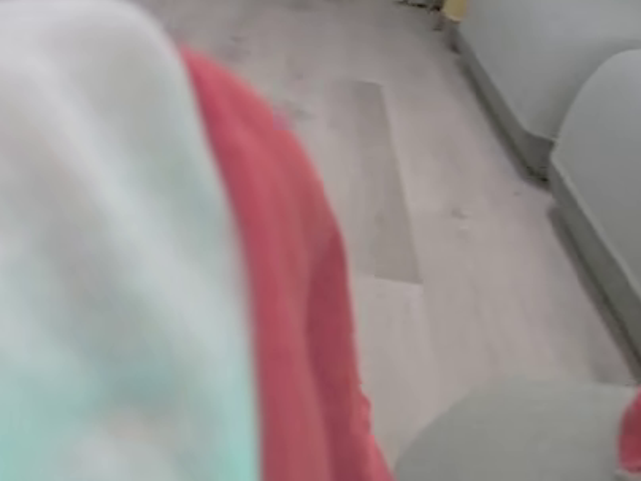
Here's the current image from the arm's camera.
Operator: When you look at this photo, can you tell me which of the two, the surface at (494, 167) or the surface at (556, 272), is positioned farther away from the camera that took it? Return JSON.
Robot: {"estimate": "surface at (494, 167)"}
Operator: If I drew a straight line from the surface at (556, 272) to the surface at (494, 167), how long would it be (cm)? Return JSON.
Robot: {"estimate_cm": 53}
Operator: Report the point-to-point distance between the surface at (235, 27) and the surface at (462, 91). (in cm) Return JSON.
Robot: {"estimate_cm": 86}
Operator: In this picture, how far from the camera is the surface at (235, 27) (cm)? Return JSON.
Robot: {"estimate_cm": 294}
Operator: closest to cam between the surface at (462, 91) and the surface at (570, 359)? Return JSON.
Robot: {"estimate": "surface at (570, 359)"}
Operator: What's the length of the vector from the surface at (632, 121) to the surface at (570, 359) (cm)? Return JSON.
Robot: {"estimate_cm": 43}
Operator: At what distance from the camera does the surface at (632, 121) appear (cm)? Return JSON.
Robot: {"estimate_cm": 142}
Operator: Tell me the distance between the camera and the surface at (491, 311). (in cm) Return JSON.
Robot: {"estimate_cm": 135}
